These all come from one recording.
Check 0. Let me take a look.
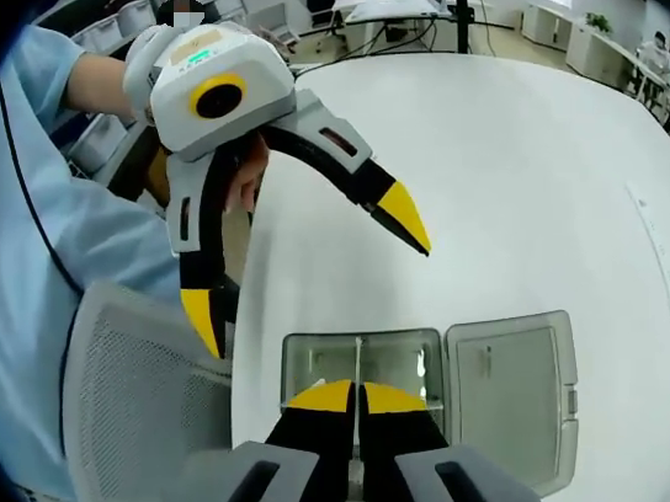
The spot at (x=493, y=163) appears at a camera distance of 27 centimetres.
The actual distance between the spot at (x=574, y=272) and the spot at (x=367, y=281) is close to 22 centimetres.
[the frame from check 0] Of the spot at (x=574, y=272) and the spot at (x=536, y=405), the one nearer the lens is the spot at (x=536, y=405).
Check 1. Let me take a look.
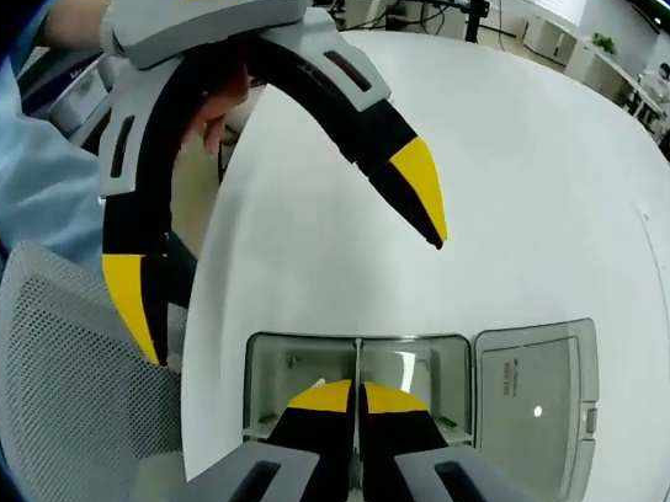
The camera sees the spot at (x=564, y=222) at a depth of 18 centimetres.
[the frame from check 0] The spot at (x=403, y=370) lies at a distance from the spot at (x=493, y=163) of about 27 centimetres.
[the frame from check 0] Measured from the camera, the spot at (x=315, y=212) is 29 centimetres away.
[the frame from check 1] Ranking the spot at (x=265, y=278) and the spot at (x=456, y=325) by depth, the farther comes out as the spot at (x=265, y=278).
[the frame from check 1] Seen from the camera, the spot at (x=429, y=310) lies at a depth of 17 centimetres.
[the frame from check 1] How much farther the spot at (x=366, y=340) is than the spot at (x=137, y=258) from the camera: 4 centimetres.
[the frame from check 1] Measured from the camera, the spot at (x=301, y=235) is 20 centimetres away.
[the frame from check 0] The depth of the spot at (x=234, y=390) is 22 centimetres.
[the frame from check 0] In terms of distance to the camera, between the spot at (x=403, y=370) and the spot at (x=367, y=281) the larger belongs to the spot at (x=367, y=281).
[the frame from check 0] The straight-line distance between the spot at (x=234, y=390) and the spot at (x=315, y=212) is 21 centimetres.
